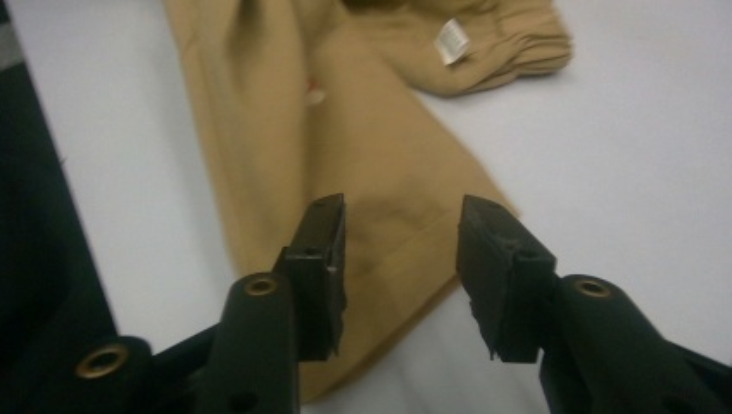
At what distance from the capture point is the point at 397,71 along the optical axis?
22.0 cm

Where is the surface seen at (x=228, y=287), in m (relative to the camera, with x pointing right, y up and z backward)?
(-0.057, -0.034, -0.157)

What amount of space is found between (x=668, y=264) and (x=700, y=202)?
0.045 m

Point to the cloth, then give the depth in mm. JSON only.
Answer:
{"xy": [346, 147], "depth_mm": 181}

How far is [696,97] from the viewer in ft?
0.742

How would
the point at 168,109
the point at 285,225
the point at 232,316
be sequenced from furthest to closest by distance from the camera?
the point at 168,109 > the point at 285,225 > the point at 232,316

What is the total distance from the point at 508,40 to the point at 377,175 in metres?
0.125

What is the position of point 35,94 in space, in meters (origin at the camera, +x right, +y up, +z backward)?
(-0.196, 0.067, -0.221)

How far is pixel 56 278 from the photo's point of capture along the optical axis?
0.168 metres

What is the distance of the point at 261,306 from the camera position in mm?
65

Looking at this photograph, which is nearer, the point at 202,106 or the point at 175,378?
the point at 175,378

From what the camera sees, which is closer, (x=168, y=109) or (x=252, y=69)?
(x=252, y=69)

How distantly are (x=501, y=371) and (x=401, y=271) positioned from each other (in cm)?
5.3

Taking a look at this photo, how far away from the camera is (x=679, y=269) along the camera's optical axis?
16.4cm

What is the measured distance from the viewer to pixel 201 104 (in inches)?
6.66

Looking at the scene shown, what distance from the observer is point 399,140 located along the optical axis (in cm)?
18.5

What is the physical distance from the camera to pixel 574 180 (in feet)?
0.625

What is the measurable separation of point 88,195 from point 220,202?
0.261 feet
